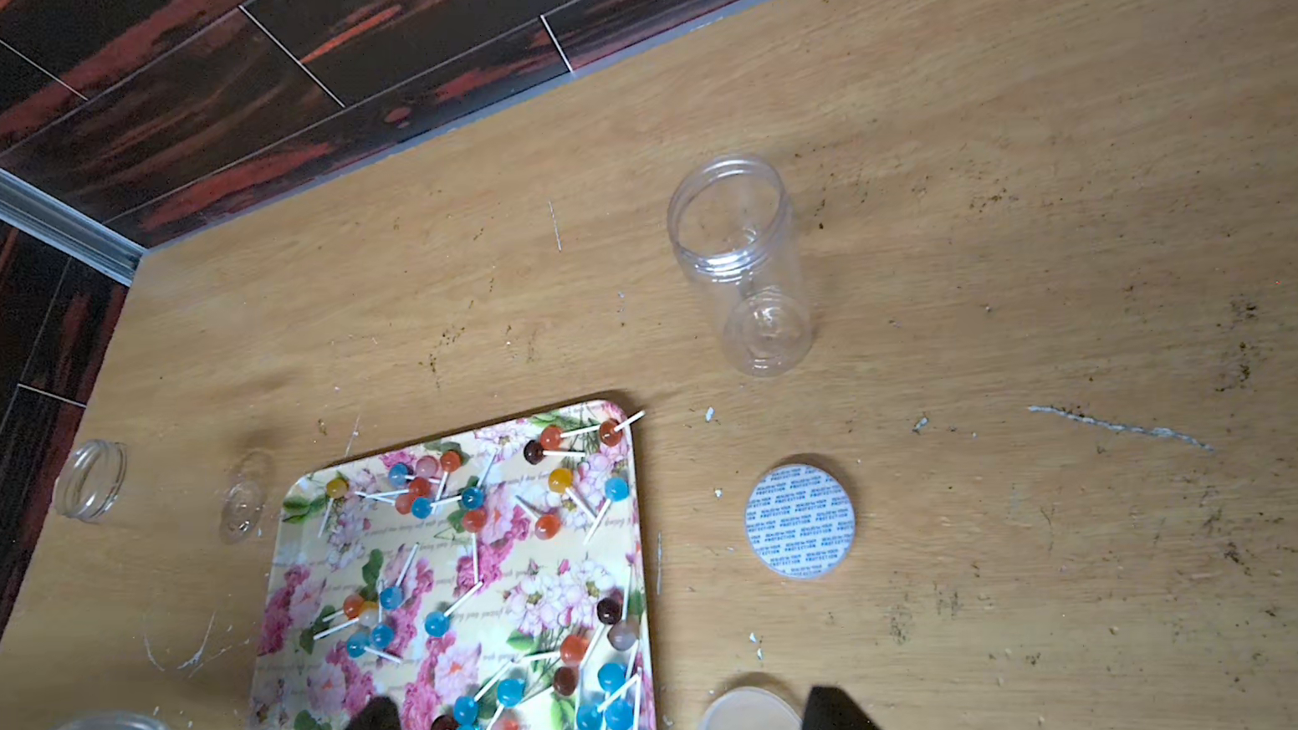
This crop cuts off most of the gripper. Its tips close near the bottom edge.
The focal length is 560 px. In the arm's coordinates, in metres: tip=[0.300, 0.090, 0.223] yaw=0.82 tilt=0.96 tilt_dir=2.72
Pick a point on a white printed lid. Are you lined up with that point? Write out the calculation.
White printed lid: pixel (799, 519)
Spot straight below the gripper: (777, 697)
Gap right in the picture: about 0.022 m
Gap up in the picture: about 0.076 m
Picture right, in the arm's axes = (cos(yaw), sin(yaw)) = (cos(0.82), sin(0.82)) = (0.682, 0.731)
Picture up, in the arm's axes = (-sin(yaw), cos(yaw)) = (-0.731, 0.682)
Move = gap right * picture right + gap up * picture up = 0.022 * (0.682, 0.731) + 0.076 * (-0.731, 0.682) = (-0.041, 0.068) m
New position = tip + move = (0.300, 0.090) + (-0.041, 0.068) = (0.259, 0.158) m
Length of the move = sqrt((-0.041)^2 + 0.068^2) = 0.079 m
Lined up (within 0.02 m)? 0.079 >= 0.02, so no
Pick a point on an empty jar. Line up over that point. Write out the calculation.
Empty jar: pixel (738, 255)
Spot straight below the gripper: (777, 697)
Gap right in the picture: about 0.020 m (measured parallel to the ground, though from here the point appears left of the landing spot)
Gap up in the picture: about 0.155 m
Picture right, in the arm's axes = (cos(yaw), sin(yaw)) = (cos(0.82), sin(0.82)) = (0.682, 0.731)
Picture up, in the arm's axes = (-sin(yaw), cos(yaw)) = (-0.731, 0.682)
Move = gap right * picture right + gap up * picture up = 0.020 * (0.682, 0.731) + 0.155 * (-0.731, 0.682) = (-0.100, 0.120) m
New position = tip + move = (0.300, 0.090) + (-0.100, 0.120) = (0.200, 0.210) m
Length of the move = sqrt((-0.100)^2 + 0.120^2) = 0.156 m
Lined up before moving (within 0.02 m)? 0.156 >= 0.02, so no
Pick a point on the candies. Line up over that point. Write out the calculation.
Candies: pixel (511, 692)
Spot straight below the gripper: (777, 697)
Gap right in the picture: about -0.143 m
Gap up in the picture: about -0.001 m
Picture right, in the arm's axes = (cos(yaw), sin(yaw)) = (cos(0.82), sin(0.82)) = (0.682, 0.731)
Picture up, in the arm's axes = (-sin(yaw), cos(yaw)) = (-0.731, 0.682)
Move = gap right * picture right + gap up * picture up = -0.143 * (0.682, 0.731) + (-0.001) * (-0.731, 0.682) = (-0.097, -0.105) m
New position = tip + move = (0.300, 0.090) + (-0.097, -0.105) = (0.203, -0.015) m
Length of the move = sqrt((-0.097)^2 + (-0.105)^2) = 0.143 m
Lined up before moving (within 0.02 m)? 0.143 >= 0.02, so no
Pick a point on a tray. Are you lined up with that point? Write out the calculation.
Tray: pixel (535, 602)
Spot straight below the gripper: (777, 697)
Gap right in the picture: about -0.134 m
Gap up in the picture: about 0.045 m
Picture right, in the arm's axes = (cos(yaw), sin(yaw)) = (cos(0.82), sin(0.82)) = (0.682, 0.731)
Picture up, in the arm's axes = (-sin(yaw), cos(yaw)) = (-0.731, 0.682)
Move = gap right * picture right + gap up * picture up = -0.134 * (0.682, 0.731) + 0.045 * (-0.731, 0.682) = (-0.124, -0.067) m
New position = tip + move = (0.300, 0.090) + (-0.124, -0.067) = (0.176, 0.023) m
Length of the move = sqrt((-0.124)^2 + (-0.067)^2) = 0.141 m
Lined up (within 0.02 m)? 0.141 >= 0.02, so no
